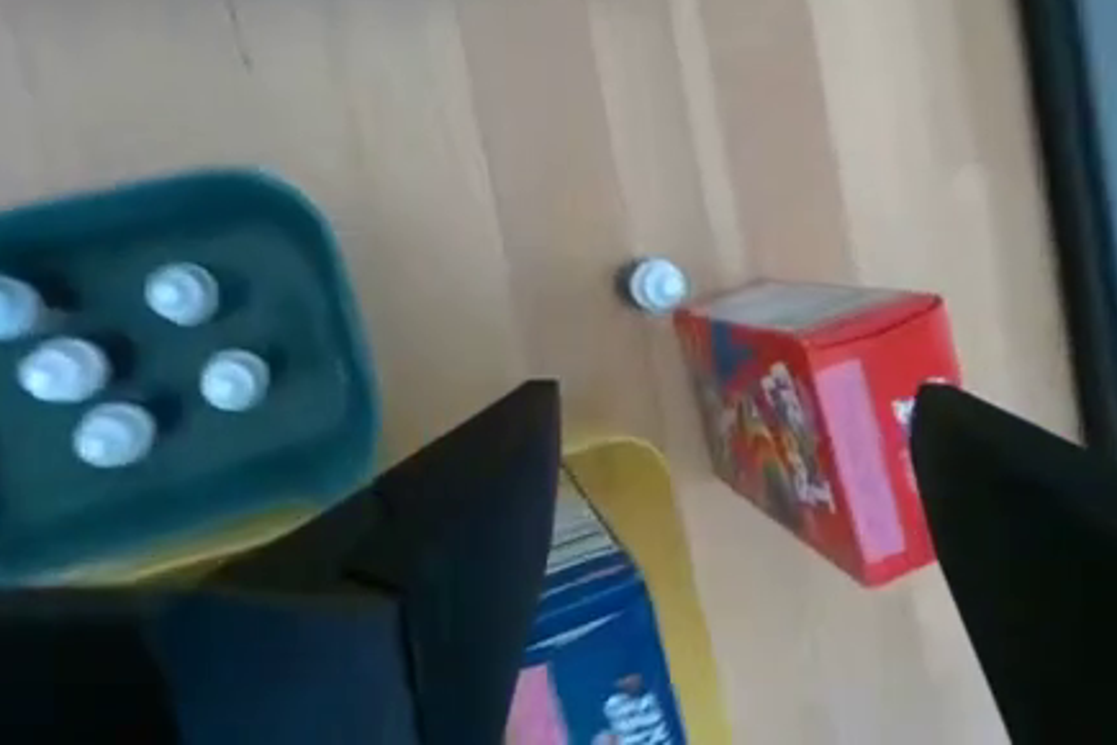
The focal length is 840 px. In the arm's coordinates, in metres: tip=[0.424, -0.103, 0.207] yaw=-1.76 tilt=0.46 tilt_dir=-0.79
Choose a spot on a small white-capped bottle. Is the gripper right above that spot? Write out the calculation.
Small white-capped bottle: pixel (62, 368)
Going straight down, the gripper lands at: (541, 337)
Gap right in the image ≈ -0.143 m
Gap up in the image ≈ -0.005 m
Image right, in the arm's axes = (cos(yaw), sin(yaw)) = (cos(-1.76), sin(-1.76)) = (-0.188, -0.982)
Image up, in the arm's axes = (-sin(yaw), cos(yaw)) = (0.982, -0.188)
Move = gap right · image right + gap up · image up = -0.143 · (-0.188, -0.982) + (-0.005) · (0.982, -0.188) = (0.022, 0.141) m
New position = tip + move = (0.424, -0.103) + (0.022, 0.141) = (0.446, 0.038) m
Length of the move = √(0.022² + 0.141²) = 0.143 m
Lined up (within 0.02 m)? 0.143 ≥ 0.02, so no
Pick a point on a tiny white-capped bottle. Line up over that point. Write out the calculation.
Tiny white-capped bottle: pixel (234, 384)
Going straight down, the gripper lands at: (541, 337)
Gap right in the image ≈ -0.097 m
Gap up in the image ≈ -0.010 m
Image right, in the arm's axes = (cos(yaw), sin(yaw)) = (cos(-1.76), sin(-1.76)) = (-0.188, -0.982)
Image up, in the arm's axes = (-sin(yaw), cos(yaw)) = (0.982, -0.188)
Move = gap right · image right + gap up · image up = -0.097 · (-0.188, -0.982) + (-0.010) · (0.982, -0.188) = (0.008, 0.097) m
New position = tip + move = (0.424, -0.103) + (0.008, 0.097) = (0.432, -0.006) m
Length of the move = √(0.008² + 0.097²) = 0.097 m
Lined up already (within 0.02 m)? 0.097 ≥ 0.02, so no
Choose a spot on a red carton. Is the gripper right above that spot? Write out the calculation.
Red carton: pixel (815, 358)
Going straight down, the gripper lands at: (541, 337)
Gap right in the image ≈ 0.056 m
Gap up in the image ≈ 0.001 m
Image right, in the arm's axes = (cos(yaw), sin(yaw)) = (cos(-1.76), sin(-1.76)) = (-0.188, -0.982)
Image up, in the arm's axes = (-sin(yaw), cos(yaw)) = (0.982, -0.188)
Move = gap right · image right + gap up · image up = 0.056 · (-0.188, -0.982) + 0.001 · (0.982, -0.188) = (-0.010, -0.055) m
New position = tip + move = (0.424, -0.103) + (-0.010, -0.055) = (0.414, -0.158) m
Length of the move = √((-0.010)² + (-0.055)²) = 0.056 m
Lined up (within 0.02 m)? 0.056 ≥ 0.02, so no
